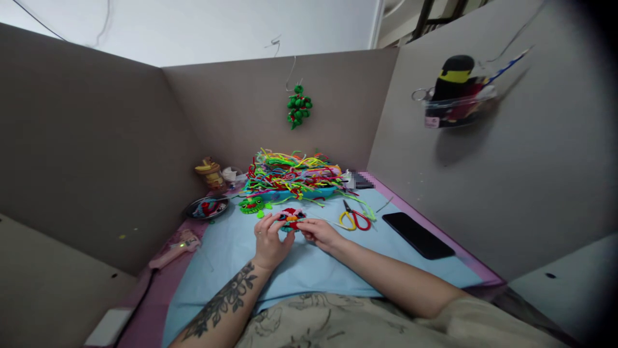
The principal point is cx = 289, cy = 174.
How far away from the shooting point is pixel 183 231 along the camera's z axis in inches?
18.48

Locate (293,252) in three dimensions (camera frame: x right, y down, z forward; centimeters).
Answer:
(1.0, 26.1, 38.1)

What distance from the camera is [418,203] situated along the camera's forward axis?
0.485 meters

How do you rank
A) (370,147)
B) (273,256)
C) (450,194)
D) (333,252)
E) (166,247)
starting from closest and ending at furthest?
1. (273,256)
2. (333,252)
3. (450,194)
4. (166,247)
5. (370,147)

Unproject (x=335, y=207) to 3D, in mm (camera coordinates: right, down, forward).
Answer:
(164, 159, 543)

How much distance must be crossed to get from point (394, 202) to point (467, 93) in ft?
1.432

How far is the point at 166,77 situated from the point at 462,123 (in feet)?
2.799

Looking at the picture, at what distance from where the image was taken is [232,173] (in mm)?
697

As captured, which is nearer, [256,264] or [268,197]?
[256,264]

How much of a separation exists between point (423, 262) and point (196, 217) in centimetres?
65.8

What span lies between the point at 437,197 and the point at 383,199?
169 mm

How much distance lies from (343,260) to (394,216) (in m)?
0.272

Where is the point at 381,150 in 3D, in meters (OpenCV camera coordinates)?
(0.394, -0.133, 0.646)

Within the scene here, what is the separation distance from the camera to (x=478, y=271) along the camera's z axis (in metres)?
0.327

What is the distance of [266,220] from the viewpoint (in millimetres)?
338

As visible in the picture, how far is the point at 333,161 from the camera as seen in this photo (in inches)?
29.89

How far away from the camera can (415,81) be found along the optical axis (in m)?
0.464

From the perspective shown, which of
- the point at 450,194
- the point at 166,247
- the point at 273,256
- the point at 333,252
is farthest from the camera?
the point at 166,247

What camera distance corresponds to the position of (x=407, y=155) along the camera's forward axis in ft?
1.683

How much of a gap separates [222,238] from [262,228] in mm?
212

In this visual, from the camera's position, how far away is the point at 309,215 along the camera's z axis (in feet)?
1.692

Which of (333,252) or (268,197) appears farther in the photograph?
(268,197)

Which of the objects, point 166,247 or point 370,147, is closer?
point 166,247
